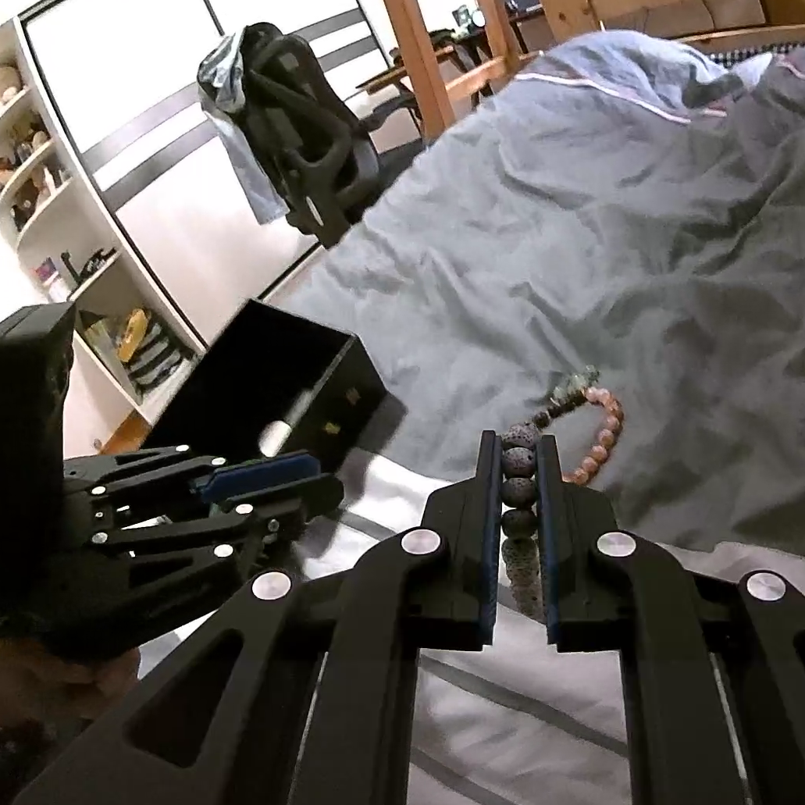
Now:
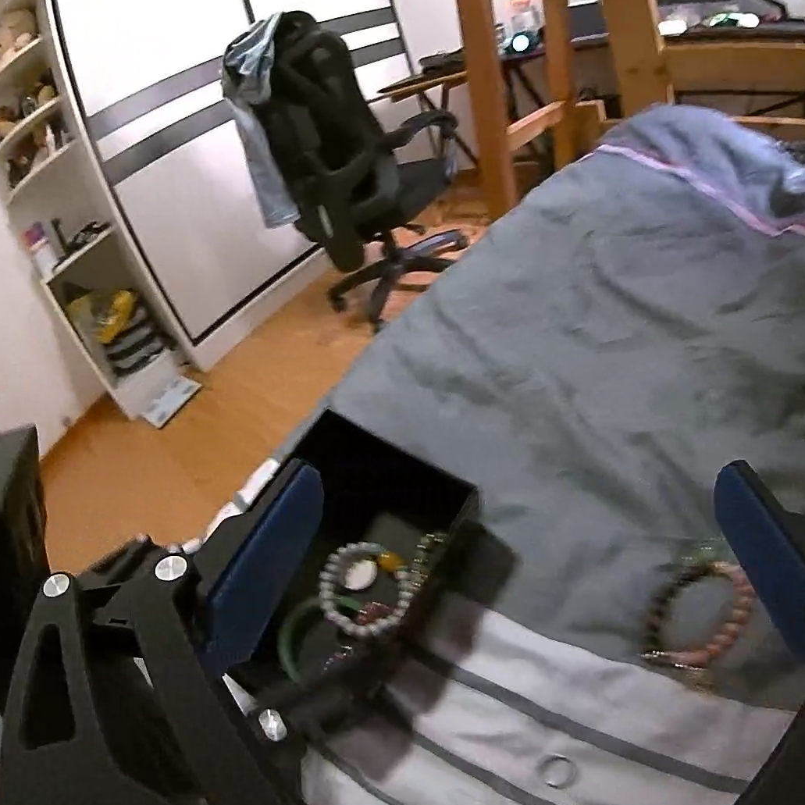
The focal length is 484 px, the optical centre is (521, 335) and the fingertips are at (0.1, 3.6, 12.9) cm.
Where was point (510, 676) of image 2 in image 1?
[386, 514]
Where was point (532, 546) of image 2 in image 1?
[419, 397]
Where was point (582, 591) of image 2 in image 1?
[459, 430]
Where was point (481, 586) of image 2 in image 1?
[374, 438]
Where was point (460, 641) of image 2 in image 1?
[352, 488]
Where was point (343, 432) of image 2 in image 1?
[259, 315]
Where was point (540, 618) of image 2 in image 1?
[420, 459]
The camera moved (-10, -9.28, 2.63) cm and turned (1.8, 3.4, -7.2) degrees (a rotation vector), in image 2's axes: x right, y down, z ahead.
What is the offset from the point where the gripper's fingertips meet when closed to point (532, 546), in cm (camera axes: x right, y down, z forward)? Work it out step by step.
Same point in image 1: (419, 397)
Lens distortion: small
Corrected for the turn = (419, 397) rotated by (-1.8, -3.4, 7.2) degrees = (380, 398)
Parallax in x = 380 - 532 = -152 px
Pixels from centre = 380 - 521 = -141 px
Depth = (focal length * move right - pixels from centre * move ahead) / parallax = (484 * (-10) - (-141) * 2.63) / (-152) = (-4840 - (-370.83)) / (-152) = -4469.17 / (-152) = 29.4 cm
Right of the camera ~ 0.7 cm
Down from the camera ~ 13.7 cm
Offset = (right, down, depth) - fingertips = (0.7, 13.7, 29.4) - (0.1, 3.6, 12.9) = (0.6, 10.1, 16.5) cm
If I closed now, would that point be between the fingertips? no
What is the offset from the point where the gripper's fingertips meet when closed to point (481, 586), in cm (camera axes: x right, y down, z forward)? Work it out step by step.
Same point in image 1: (374, 438)
Lens distortion: large, but it has little effect on this depth
Corrected for the turn = (374, 438) rotated by (-1.8, -3.4, 7.2) degrees = (328, 435)
Parallax in x = 328 - 481 = -153 px
Pixels from centre = 328 - 521 = -193 px
Depth = (focal length * move right - pixels from centre * move ahead) / parallax = (484 * (-10) - (-193) * 2.63) / (-153) = (-4840 - (-507.59)) / (-153) = -4332.41 / (-153) = 28.3 cm
Right of the camera ~ -2.6 cm
Down from the camera ~ 16.3 cm
Offset = (right, down, depth) - fingertips = (-2.6, 16.3, 28.3) - (0.1, 3.6, 12.9) = (-2.7, 12.7, 15.4) cm
If I closed now, would that point be between the fingertips? no
